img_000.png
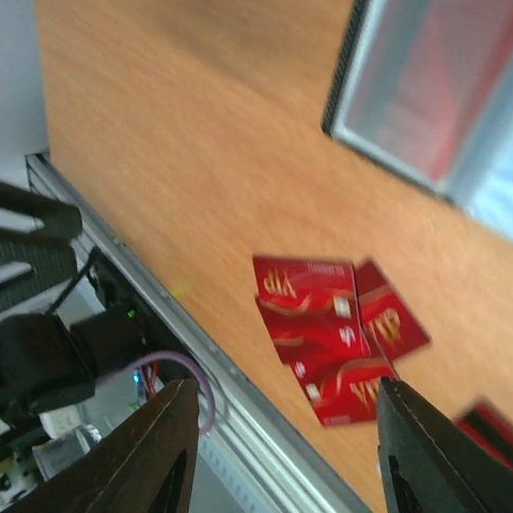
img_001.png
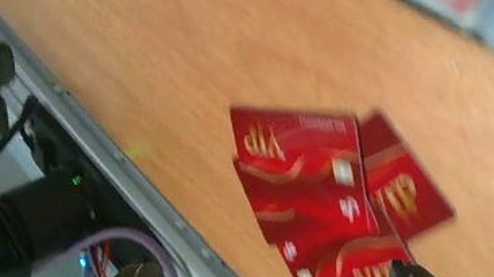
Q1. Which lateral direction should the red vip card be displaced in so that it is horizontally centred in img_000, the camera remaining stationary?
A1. left

